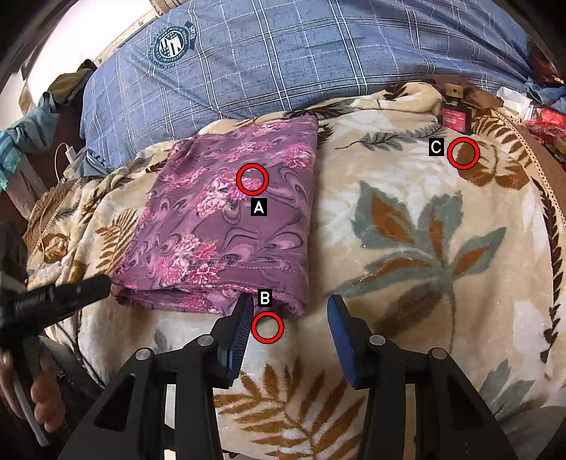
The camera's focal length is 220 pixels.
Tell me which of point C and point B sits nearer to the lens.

point B

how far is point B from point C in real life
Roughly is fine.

approximately 0.30 metres

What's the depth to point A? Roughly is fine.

approximately 0.17 metres

